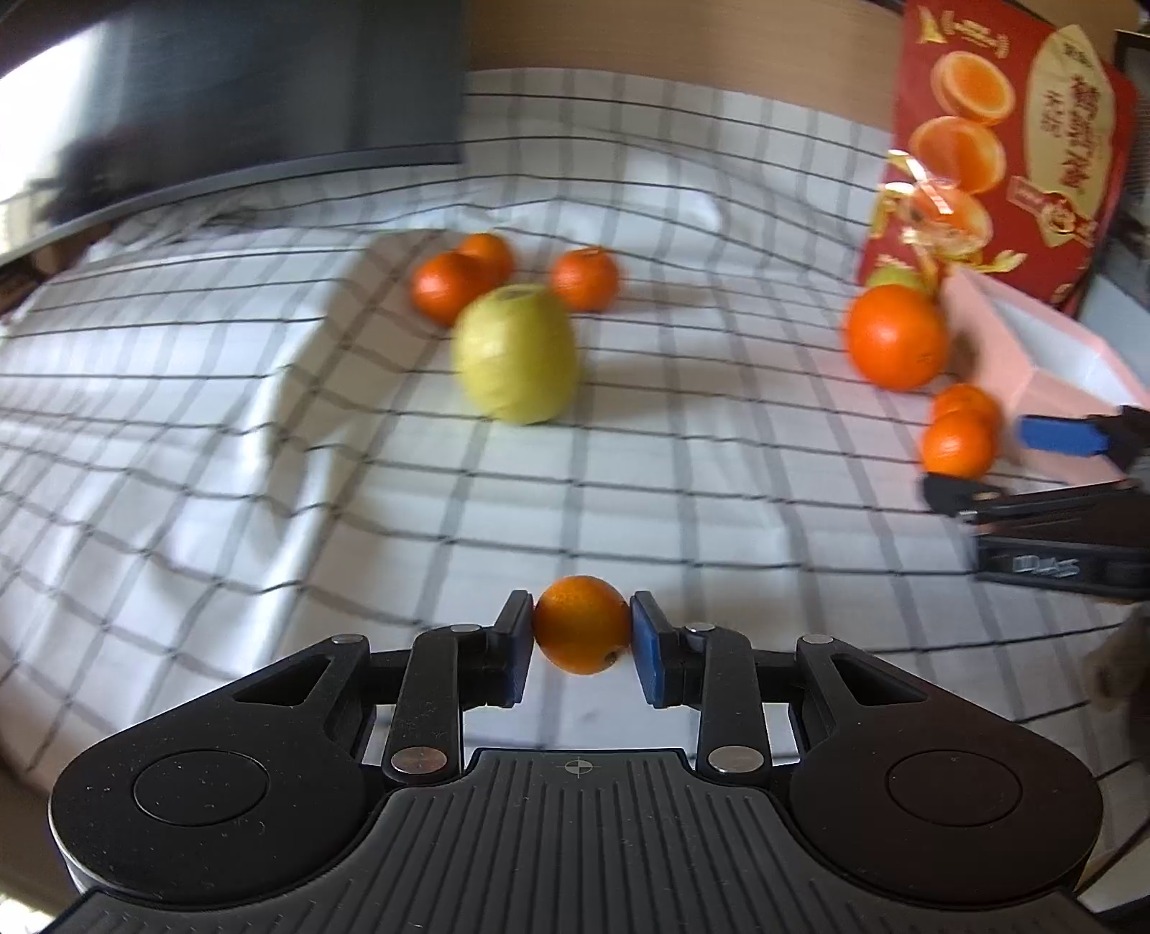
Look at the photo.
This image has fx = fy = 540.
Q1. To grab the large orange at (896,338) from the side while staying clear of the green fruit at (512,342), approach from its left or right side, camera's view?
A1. right

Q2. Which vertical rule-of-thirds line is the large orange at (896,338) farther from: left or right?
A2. left

